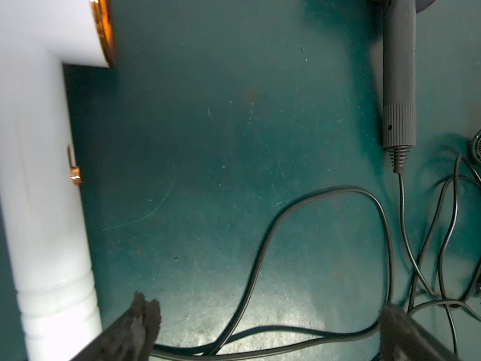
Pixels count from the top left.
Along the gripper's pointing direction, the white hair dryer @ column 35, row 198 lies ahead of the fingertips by 4.4cm.
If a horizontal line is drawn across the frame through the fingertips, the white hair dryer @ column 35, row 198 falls above it.
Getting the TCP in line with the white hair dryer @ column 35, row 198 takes 11.8cm to the left and 2.6cm up.
